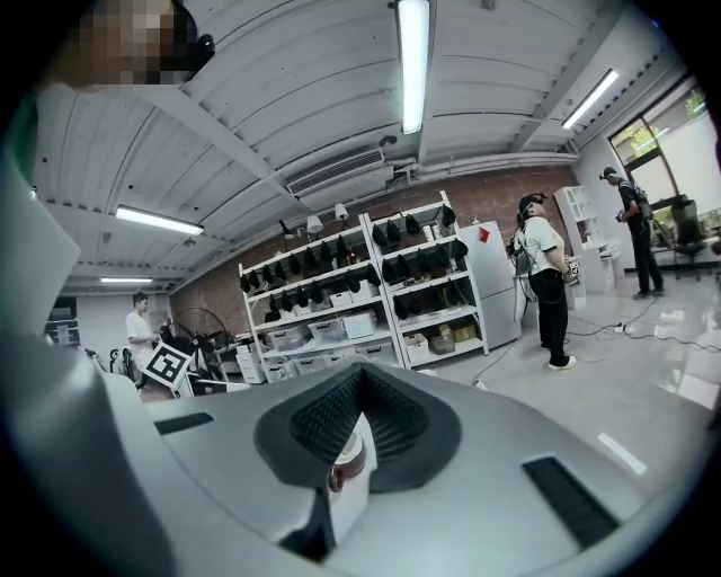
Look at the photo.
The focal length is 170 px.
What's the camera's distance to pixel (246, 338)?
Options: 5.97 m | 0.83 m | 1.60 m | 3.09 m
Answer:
3.09 m
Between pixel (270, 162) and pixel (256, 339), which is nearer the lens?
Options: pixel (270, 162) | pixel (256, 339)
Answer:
pixel (270, 162)
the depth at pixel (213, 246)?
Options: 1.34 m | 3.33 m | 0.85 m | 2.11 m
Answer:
3.33 m
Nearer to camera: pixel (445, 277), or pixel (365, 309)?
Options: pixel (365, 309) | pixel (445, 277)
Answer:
pixel (445, 277)
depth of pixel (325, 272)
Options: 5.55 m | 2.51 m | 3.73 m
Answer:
2.51 m
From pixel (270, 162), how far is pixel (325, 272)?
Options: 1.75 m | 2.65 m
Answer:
1.75 m
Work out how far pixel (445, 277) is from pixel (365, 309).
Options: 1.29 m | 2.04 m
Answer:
1.29 m
